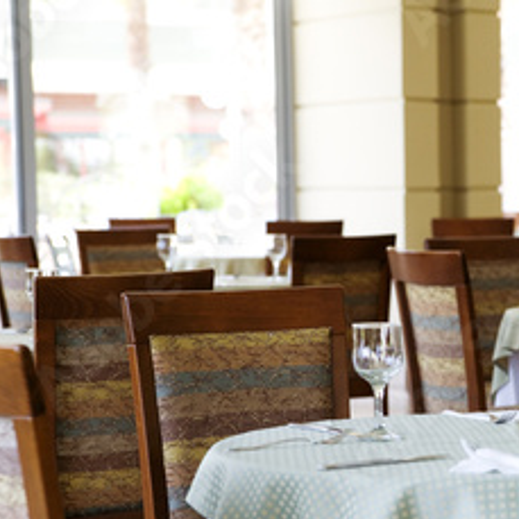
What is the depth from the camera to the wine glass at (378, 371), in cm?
248.6
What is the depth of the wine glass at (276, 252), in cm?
628.9
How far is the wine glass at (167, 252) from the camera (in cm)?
584.8
